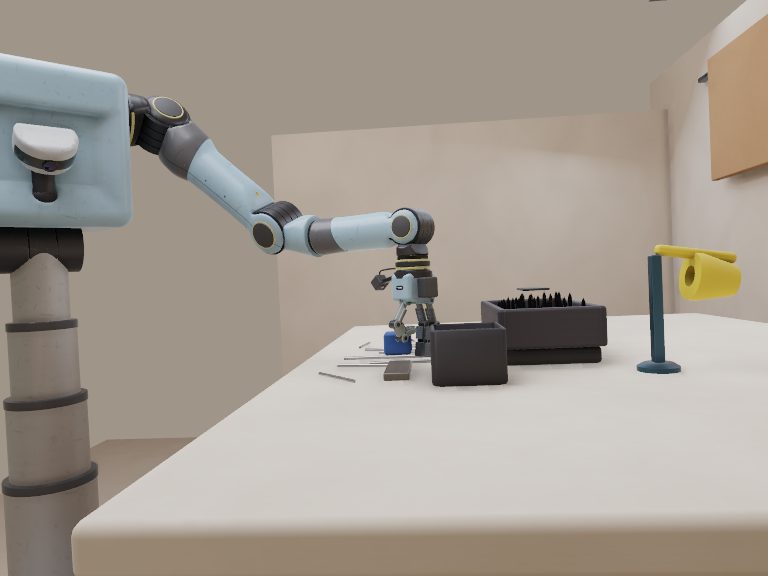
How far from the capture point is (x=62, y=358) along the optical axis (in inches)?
43.08

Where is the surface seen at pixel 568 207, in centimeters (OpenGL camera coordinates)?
(95.2, 41.5, -297.4)

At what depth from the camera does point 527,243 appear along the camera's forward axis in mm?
2994

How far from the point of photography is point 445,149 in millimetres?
3015

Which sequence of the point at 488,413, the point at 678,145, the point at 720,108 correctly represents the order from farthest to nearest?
1. the point at 678,145
2. the point at 720,108
3. the point at 488,413

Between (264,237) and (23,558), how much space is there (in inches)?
28.98

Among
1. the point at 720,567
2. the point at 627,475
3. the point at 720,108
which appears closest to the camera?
the point at 720,567

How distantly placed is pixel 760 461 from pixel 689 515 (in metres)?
0.152

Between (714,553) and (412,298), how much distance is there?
65.5 cm

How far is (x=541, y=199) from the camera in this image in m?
2.984

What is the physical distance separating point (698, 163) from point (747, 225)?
49.7 cm

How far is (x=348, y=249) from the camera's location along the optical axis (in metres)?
1.107

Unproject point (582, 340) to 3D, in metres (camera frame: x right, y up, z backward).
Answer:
(0.364, -0.096, -1.056)

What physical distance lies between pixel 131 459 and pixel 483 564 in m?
3.119

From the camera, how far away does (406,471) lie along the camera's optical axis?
20.73 inches

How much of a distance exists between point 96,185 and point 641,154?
2659mm

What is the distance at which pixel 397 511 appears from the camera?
17.25 inches

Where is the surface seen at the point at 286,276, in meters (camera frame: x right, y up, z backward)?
(-0.523, 0.062, -3.095)

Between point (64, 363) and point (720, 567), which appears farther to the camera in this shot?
point (64, 363)

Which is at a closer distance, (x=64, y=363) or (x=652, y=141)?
(x=64, y=363)

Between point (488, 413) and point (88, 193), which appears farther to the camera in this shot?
point (88, 193)

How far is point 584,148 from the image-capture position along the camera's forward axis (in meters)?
2.961

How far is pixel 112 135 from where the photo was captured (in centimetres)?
111.0
